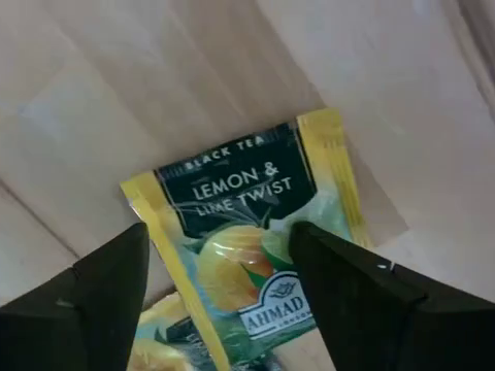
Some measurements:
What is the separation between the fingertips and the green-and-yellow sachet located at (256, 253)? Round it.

1 cm.

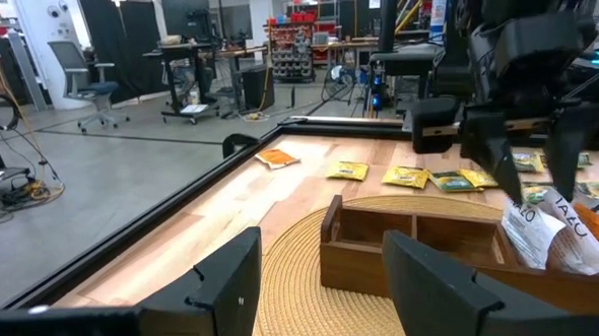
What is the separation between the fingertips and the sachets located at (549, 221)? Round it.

25 cm.

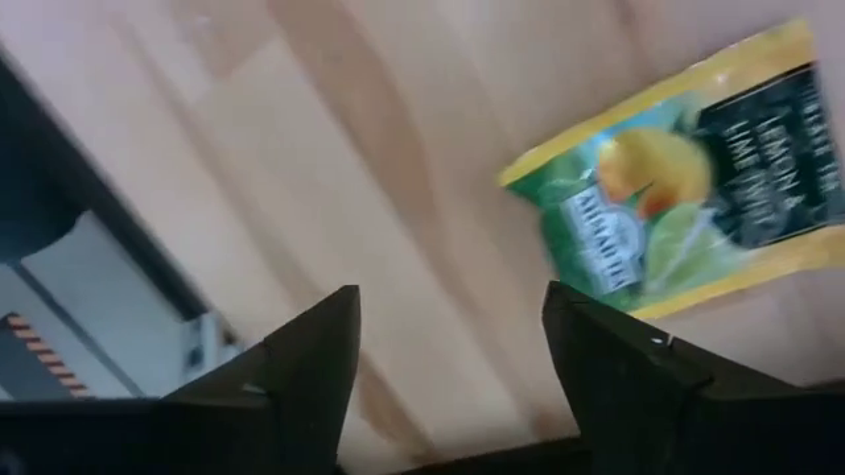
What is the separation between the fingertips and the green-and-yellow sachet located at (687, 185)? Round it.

7 cm.

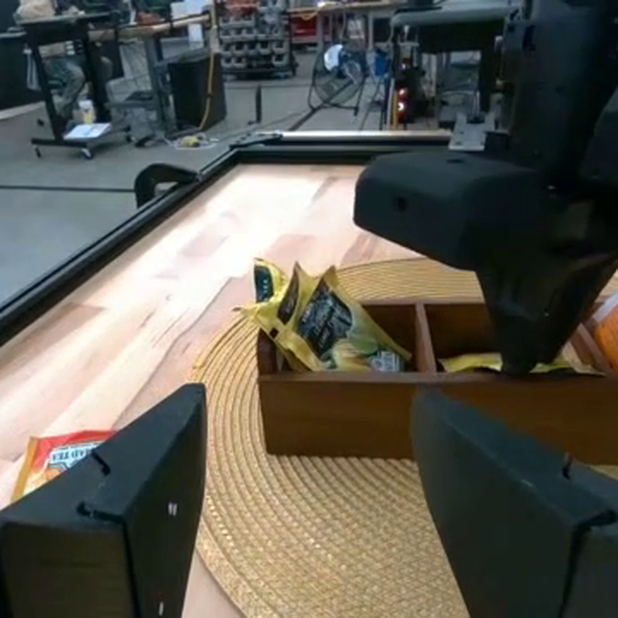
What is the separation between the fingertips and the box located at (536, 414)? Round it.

18 cm.

